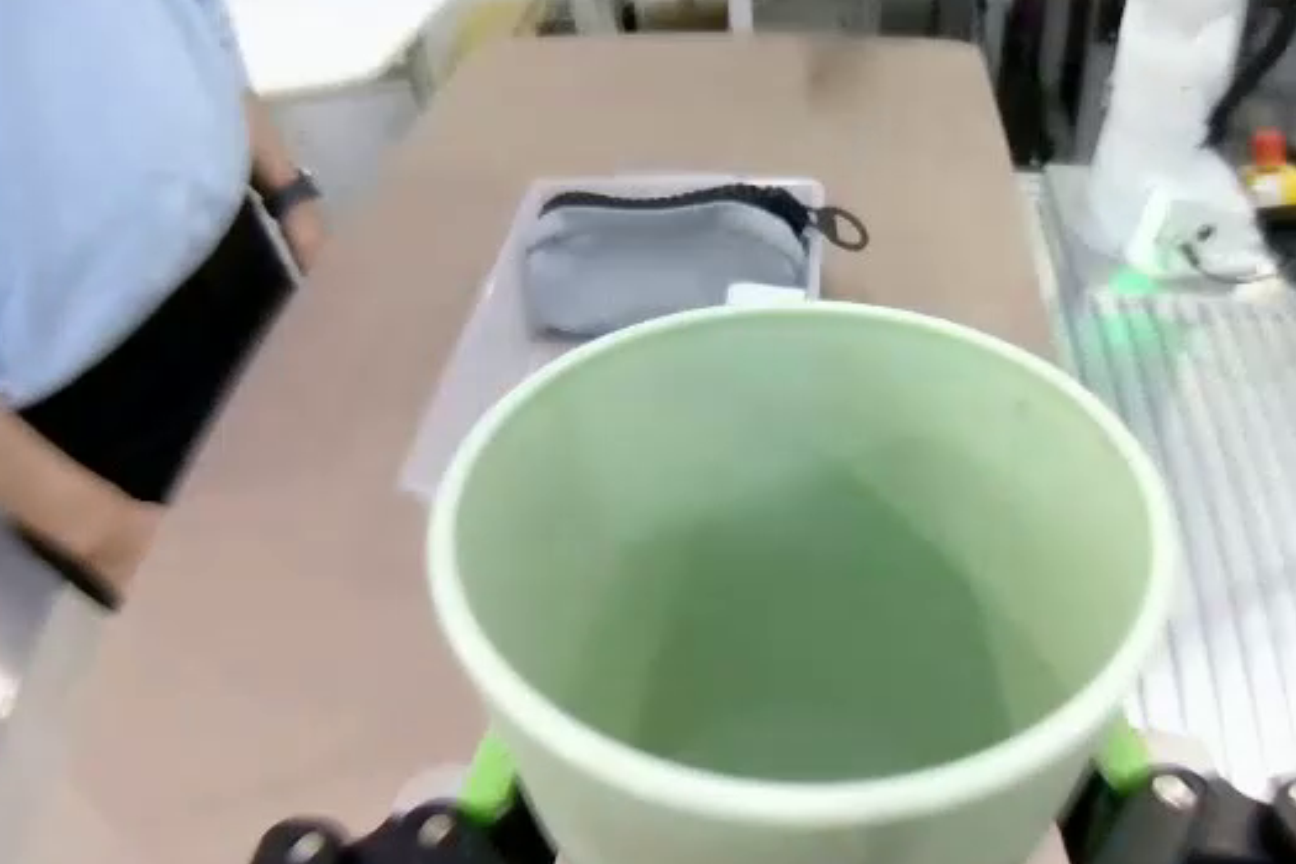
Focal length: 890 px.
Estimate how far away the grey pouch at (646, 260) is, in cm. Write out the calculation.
Real size ≈ 19.2 cm
Edges: (525, 267), (811, 252)
Size in pixels = √((811 - 525)² + (267 - 252)²) = 286 px
Distance = focal length × real size / size in pixels = 890 × 19.2 / 286 = 59.7 cm
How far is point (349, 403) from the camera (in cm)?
58.0
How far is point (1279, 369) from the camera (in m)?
0.753
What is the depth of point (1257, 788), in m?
0.497
